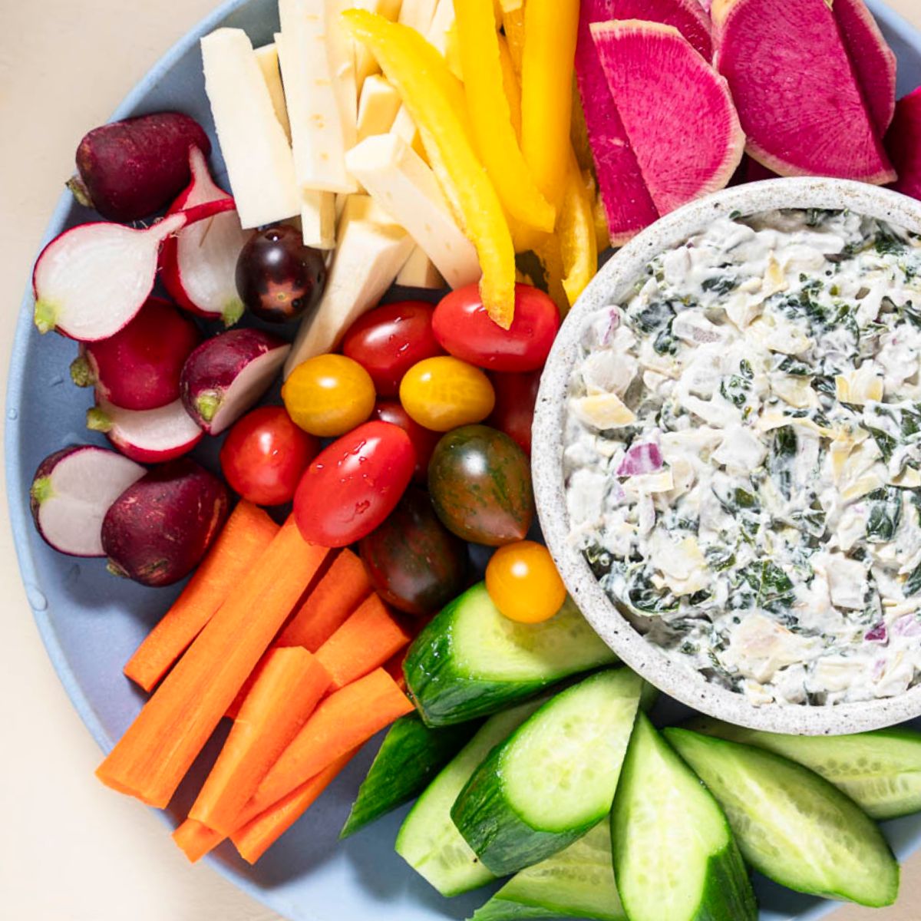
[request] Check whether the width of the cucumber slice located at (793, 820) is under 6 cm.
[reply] yes
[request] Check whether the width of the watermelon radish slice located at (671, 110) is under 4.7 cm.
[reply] yes
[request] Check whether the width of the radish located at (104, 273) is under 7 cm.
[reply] yes
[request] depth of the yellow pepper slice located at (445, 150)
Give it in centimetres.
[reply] It's 39.8 cm away.
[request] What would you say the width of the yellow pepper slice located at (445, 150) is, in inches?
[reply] roughly 0.4 in
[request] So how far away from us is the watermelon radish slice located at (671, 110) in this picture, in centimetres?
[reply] It's 39.7 cm away.
